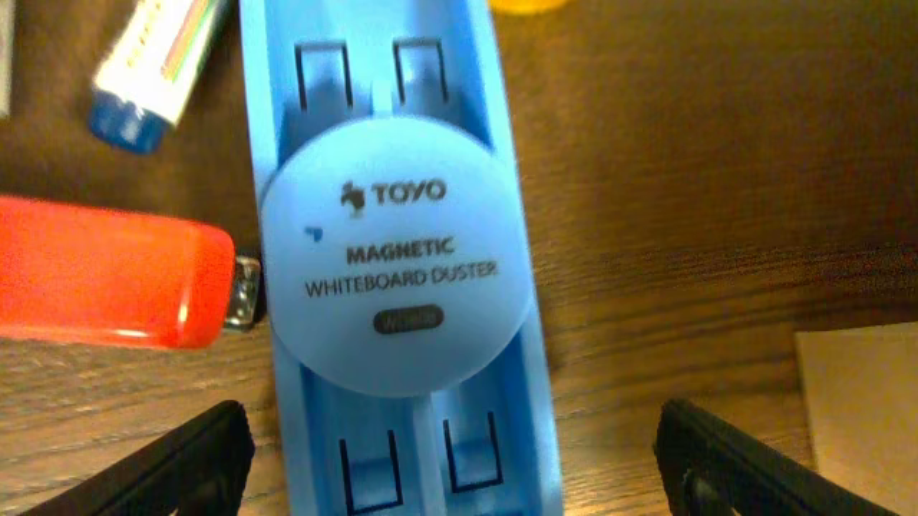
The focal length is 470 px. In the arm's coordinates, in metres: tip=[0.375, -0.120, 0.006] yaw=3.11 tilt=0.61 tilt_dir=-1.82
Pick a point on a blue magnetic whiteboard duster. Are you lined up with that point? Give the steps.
Blue magnetic whiteboard duster: at (412, 371)
Going straight down, the gripper lands at: (449, 414)
Error right in the image ≈ -0.009 m
Error up in the image ≈ 0.012 m
Image right, in the arm's axes = (cos(yaw), sin(yaw)) = (cos(3.11), sin(3.11)) = (-1.000, 0.032)
Image up, in the arm's axes = (-sin(yaw), cos(yaw)) = (-0.032, -1.000)
Move = error right × image right + error up × image up = -0.009 × (-1.000, 0.032) + 0.012 × (-0.032, -1.000) = (0.009, -0.012) m
Goal = tip + move = (0.375, -0.120) + (0.009, -0.012) = (0.384, -0.132) m
Distance to move = √(0.009² + (-0.012)²) = 0.015 m
Lined up (within 0.02 m)? 0.015 < 0.02, so yes
